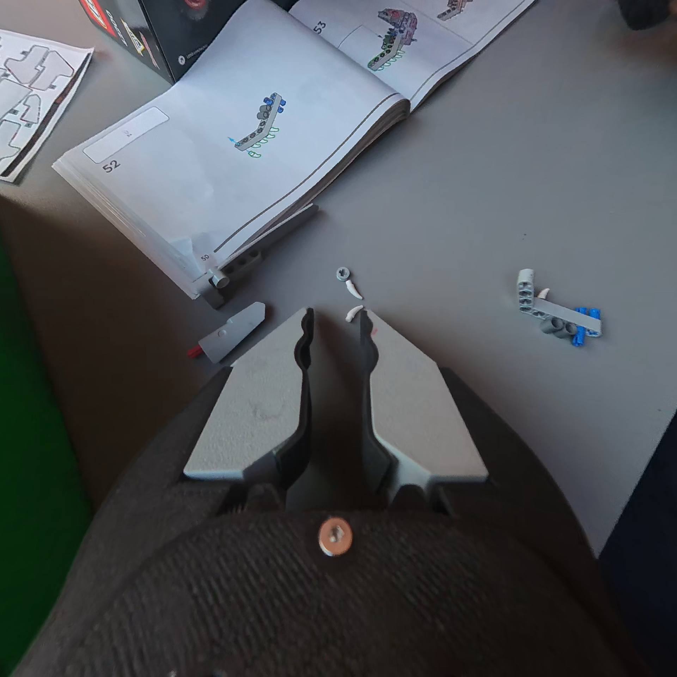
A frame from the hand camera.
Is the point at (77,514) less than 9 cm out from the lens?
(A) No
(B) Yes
(A)
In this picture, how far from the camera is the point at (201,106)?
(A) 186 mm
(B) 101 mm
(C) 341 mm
(A)
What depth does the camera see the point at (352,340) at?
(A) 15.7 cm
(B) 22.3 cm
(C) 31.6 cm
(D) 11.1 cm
(A)
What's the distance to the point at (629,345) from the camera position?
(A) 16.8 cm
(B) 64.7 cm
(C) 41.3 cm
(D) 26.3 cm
(A)
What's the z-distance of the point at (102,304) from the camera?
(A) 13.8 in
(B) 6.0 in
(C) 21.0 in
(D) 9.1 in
(B)
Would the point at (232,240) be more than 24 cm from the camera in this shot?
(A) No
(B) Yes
(A)
